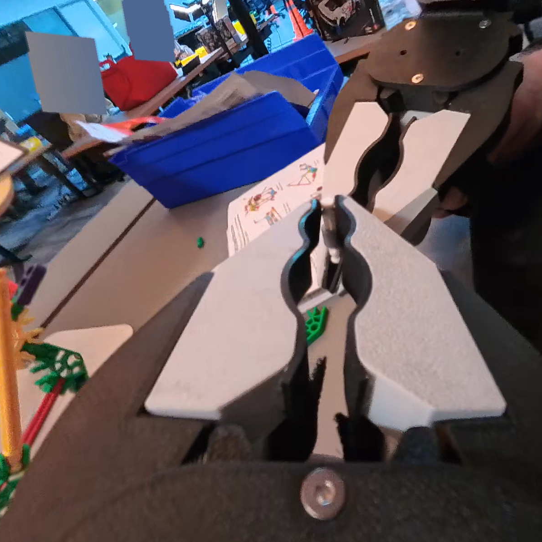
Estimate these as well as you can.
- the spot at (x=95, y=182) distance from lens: 417 centimeters.
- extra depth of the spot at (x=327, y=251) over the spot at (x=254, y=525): 11 centimeters.
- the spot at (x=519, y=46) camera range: 15 centimeters.
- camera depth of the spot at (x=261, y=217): 38 centimeters.
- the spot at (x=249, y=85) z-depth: 38 centimeters.
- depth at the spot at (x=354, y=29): 151 centimeters.
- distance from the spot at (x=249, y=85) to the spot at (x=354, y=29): 151 centimeters.
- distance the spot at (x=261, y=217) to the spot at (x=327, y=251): 22 centimeters.
